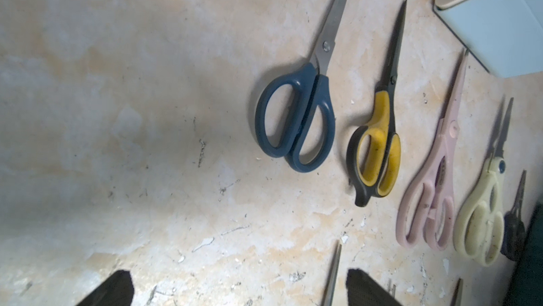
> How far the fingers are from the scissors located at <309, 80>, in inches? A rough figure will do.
5 inches.
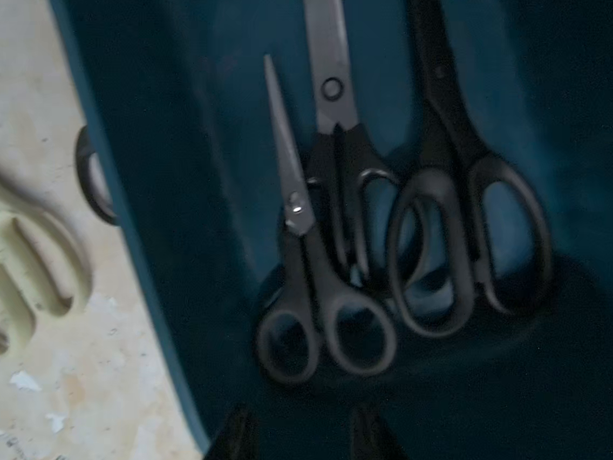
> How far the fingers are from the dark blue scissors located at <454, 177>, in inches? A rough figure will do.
5 inches.
